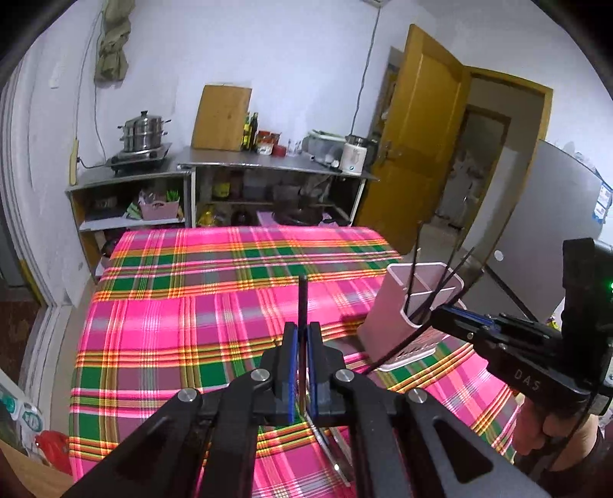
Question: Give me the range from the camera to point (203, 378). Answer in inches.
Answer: From where the picture was taken, point (203, 378) is about 10.7in away.

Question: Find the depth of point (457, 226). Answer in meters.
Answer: The depth of point (457, 226) is 3.375m.

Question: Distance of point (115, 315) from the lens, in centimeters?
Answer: Point (115, 315) is at a depth of 29.9cm.

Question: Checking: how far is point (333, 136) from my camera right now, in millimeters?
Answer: The depth of point (333, 136) is 1366mm.

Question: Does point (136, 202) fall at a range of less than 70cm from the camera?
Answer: nope

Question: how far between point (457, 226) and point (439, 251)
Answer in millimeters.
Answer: In the real scene, point (457, 226) and point (439, 251) are separated by 1398mm, point to point.

